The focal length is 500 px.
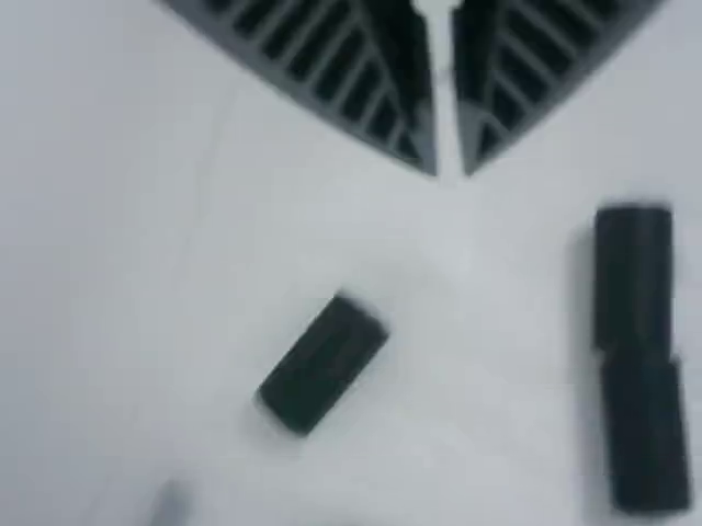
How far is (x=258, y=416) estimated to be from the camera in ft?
0.887

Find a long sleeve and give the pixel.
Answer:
(638,362)

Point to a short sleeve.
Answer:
(321, 364)
